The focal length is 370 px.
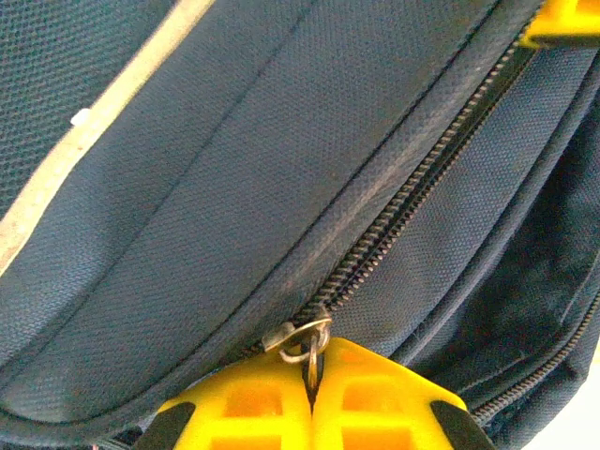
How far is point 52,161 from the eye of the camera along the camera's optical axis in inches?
3.46

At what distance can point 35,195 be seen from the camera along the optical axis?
0.088 meters

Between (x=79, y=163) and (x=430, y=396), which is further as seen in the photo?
(x=79, y=163)

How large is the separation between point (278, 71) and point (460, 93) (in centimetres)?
3.8

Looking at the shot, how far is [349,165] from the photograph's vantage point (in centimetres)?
7.4

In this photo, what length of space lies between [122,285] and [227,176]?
34 millimetres

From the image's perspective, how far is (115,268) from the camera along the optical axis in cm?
8.3

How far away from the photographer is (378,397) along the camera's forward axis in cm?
6.9

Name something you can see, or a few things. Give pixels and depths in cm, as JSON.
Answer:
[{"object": "zipper track", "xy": [422, 183], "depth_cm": 8.1}]

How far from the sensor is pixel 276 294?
2.99 inches

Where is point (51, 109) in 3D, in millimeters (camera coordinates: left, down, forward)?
(60, -28, 88)

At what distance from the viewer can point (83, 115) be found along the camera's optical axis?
89 millimetres

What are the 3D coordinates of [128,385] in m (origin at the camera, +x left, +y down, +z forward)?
(0.036, 0.035, 0.078)

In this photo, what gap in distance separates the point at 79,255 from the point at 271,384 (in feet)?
0.174

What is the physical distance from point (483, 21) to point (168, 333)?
0.295ft

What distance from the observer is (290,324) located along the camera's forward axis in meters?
0.080
